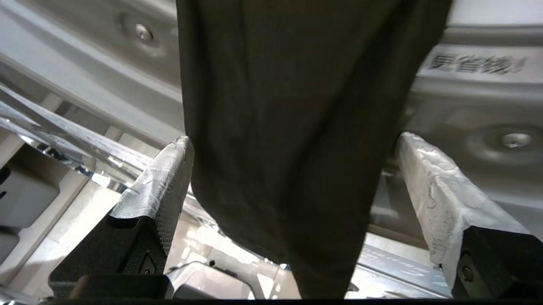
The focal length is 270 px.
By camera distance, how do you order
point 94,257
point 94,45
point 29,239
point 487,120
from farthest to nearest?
point 29,239
point 94,45
point 487,120
point 94,257

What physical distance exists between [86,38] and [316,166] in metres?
0.135

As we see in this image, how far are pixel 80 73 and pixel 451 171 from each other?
7.25 inches

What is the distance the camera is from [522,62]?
0.081m

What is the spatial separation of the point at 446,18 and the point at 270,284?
136.3 centimetres

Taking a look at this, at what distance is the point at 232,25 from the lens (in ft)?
0.309

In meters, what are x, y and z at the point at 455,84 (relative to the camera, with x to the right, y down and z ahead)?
(0.057, -0.021, 0.087)

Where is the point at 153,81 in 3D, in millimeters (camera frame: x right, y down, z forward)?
(-66, -39, 153)

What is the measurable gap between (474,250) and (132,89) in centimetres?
16.7

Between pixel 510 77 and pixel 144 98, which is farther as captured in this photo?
pixel 144 98

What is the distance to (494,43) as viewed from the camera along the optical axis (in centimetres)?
7.8

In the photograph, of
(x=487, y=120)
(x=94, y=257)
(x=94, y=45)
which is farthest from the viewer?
(x=94, y=45)

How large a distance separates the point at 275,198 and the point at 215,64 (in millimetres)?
65

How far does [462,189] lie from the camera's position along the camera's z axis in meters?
0.082

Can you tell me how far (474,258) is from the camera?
0.071m

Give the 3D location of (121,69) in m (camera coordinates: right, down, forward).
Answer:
(-0.083, -0.046, 0.152)

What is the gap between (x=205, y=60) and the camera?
108 mm

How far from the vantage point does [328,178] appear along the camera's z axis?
0.118 meters

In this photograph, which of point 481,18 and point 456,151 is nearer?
point 481,18

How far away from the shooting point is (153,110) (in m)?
0.159

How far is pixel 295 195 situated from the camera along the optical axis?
0.130m

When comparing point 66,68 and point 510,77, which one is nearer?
point 510,77

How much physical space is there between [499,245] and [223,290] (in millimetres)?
1380
